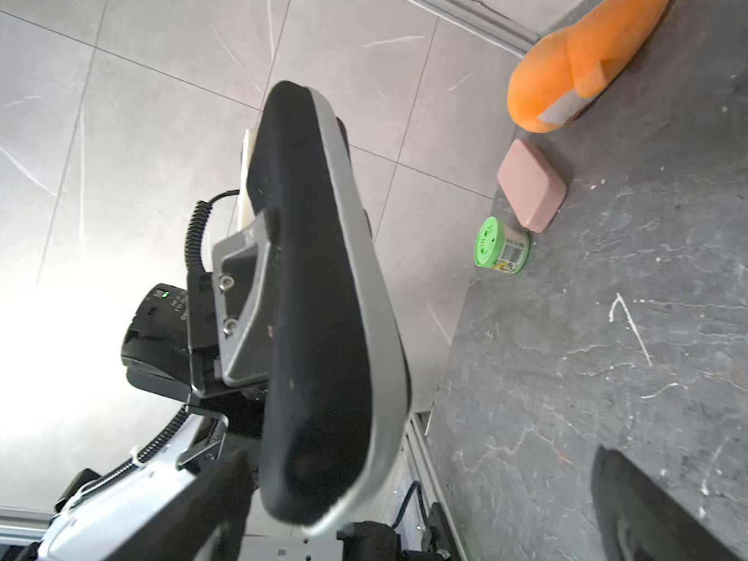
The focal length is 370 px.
Which vertical direction in the image is the orange plush whale from the green-lidded jar? Answer up or down.
=> up
Based on this photo, does the green-lidded jar appear left of the end effector? Yes or no?
=> No
Tell me: right or left, which direction moves the gripper away from the orange plush whale?
=> left
